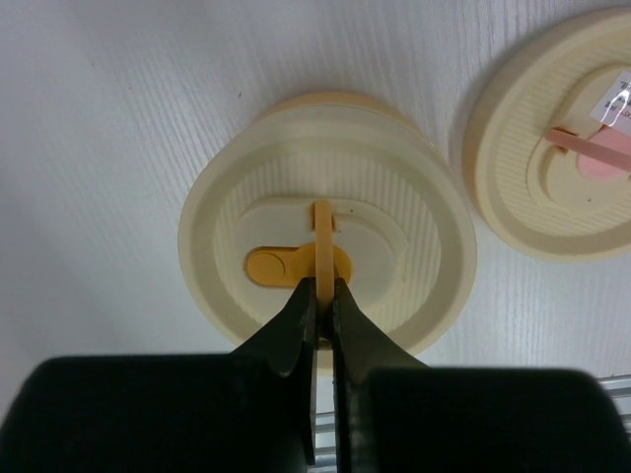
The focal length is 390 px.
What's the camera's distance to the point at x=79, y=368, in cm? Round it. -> 3 cm
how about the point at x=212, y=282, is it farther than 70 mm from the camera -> Yep
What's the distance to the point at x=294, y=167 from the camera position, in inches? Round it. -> 5 in
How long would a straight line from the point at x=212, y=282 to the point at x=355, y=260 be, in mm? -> 60 mm
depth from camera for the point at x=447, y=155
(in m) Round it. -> 0.19 m
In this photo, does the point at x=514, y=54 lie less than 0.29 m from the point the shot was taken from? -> Yep
